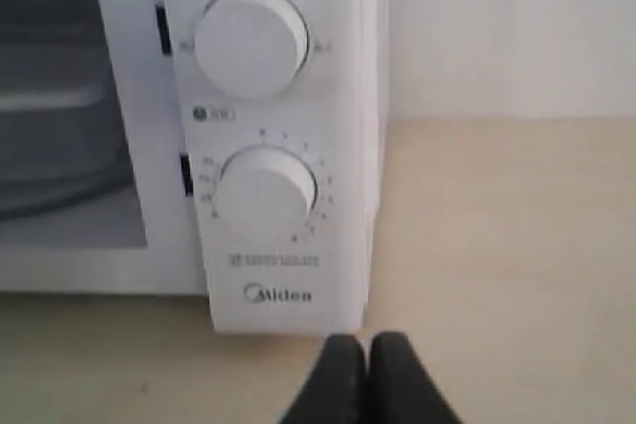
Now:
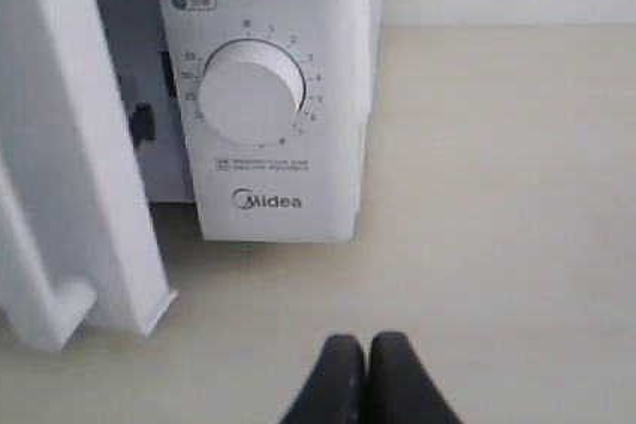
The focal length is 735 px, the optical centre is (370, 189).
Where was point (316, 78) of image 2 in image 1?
[327, 181]
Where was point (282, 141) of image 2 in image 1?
[294, 239]
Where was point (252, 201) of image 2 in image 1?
[263, 295]
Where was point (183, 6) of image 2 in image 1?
[203, 118]
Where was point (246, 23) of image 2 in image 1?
[261, 131]
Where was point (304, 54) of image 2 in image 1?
[316, 159]
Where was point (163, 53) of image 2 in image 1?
[183, 156]
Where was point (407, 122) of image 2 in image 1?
[414, 212]
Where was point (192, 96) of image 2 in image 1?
[208, 197]
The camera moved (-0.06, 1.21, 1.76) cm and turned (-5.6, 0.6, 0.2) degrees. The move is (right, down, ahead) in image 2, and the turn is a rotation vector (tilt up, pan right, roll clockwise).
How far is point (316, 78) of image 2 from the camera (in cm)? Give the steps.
Same point in image 1: (327, 181)
Lens distortion: small
Corrected for the turn = (327, 181) rotated by (5.6, -0.6, -0.2) degrees = (319, 109)
Disparity in y = 109 - 78 = 31 px
Pixels from centre = 109 - 189 = -80 px
Depth = (focal length * move down - pixels from centre * move ahead) / disparity = (735 * 1.21 - (-80) * 1.76) / 31 = (889.35 - (-140.8)) / 31 = 1030.15 / 31 = 33.2 cm
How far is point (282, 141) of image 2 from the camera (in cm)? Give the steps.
Same point in image 1: (294, 239)
Lens distortion: small
Corrected for the turn = (294, 239) rotated by (5.6, -0.6, -0.2) degrees = (286, 167)
Disparity in y = 167 - 141 = 26 px
Pixels from centre = 167 - 189 = -22 px
Depth = (focal length * move down - pixels from centre * move ahead) / disparity = (735 * 1.21 - (-22) * 1.76) / 26 = (889.35 - (-38.72)) / 26 = 928.07 / 26 = 35.7 cm
